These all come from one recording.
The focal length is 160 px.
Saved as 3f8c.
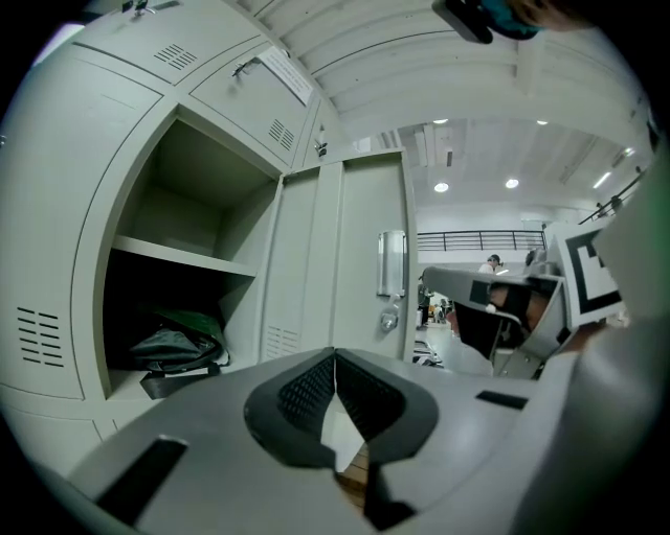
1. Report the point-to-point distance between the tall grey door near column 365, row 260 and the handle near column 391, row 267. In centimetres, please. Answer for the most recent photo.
3.8
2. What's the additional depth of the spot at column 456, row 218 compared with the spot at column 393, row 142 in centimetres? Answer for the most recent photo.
140.8
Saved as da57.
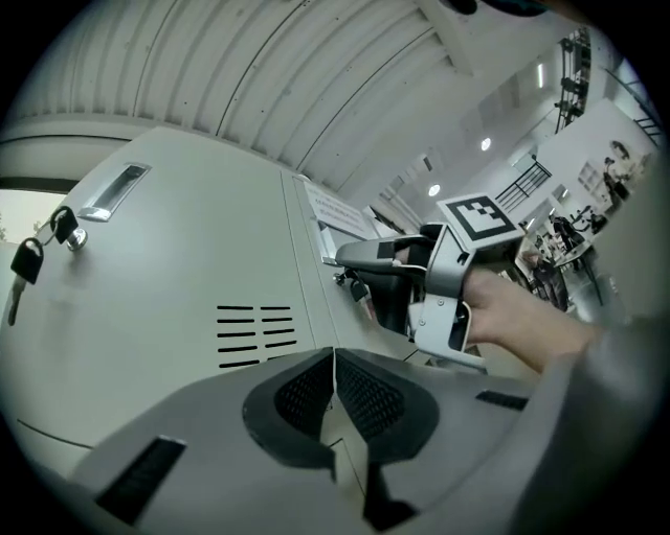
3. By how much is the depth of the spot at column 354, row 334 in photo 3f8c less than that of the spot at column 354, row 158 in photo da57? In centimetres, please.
113.0
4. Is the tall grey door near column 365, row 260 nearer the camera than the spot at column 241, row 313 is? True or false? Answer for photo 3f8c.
True
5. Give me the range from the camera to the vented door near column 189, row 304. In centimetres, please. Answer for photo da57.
9.4
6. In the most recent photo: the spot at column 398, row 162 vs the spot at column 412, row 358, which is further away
spot at column 398, row 162
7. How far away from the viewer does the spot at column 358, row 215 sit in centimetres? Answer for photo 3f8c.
23.8
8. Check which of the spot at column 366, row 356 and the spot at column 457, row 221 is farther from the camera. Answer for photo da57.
spot at column 457, row 221
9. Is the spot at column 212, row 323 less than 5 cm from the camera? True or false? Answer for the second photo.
False
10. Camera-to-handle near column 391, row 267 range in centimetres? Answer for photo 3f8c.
20.2
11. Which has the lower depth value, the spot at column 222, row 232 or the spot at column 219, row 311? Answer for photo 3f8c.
spot at column 219, row 311
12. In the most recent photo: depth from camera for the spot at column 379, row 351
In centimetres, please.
19.6
